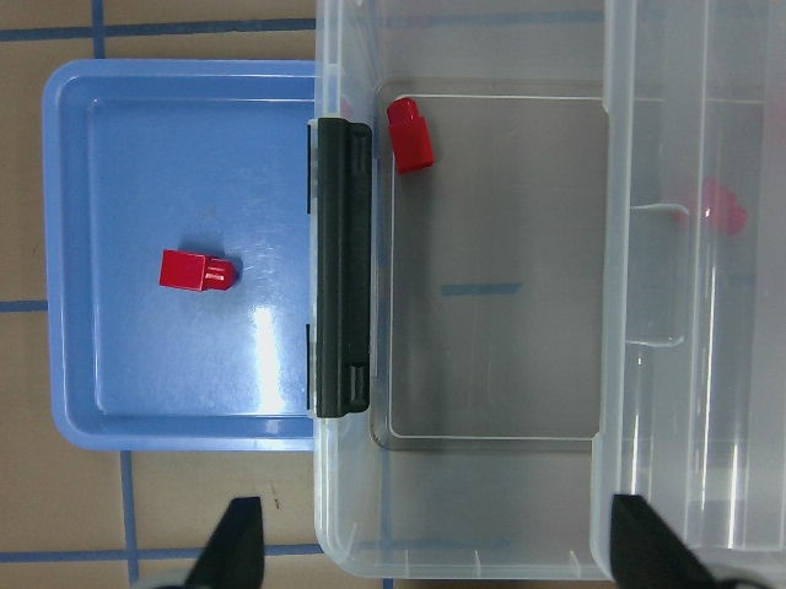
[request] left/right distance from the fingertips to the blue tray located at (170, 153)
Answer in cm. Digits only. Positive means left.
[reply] 21.4
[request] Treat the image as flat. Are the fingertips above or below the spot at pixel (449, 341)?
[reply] below
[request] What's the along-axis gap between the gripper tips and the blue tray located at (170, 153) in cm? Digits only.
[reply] 36.2
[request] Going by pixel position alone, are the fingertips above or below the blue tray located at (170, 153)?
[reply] below
